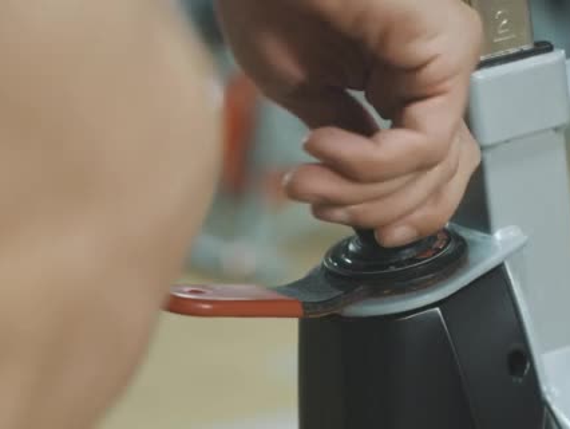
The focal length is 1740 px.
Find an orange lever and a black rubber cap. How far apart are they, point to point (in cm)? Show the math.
Orange lever: at (232, 302), depth: about 77.4 cm
Black rubber cap: at (395, 259), depth: about 80.8 cm
Gap in the image plane: about 7.5 cm
Depth gap = 80.8 - 77.4 = 3.4 cm
Total distance = sqrt(gap in the image plane^2 + depth gap^2) = sqrt(7.5^2 + 3.4^2) = 8.2 cm
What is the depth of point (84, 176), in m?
0.544
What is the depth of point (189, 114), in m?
0.563
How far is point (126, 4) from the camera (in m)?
0.553
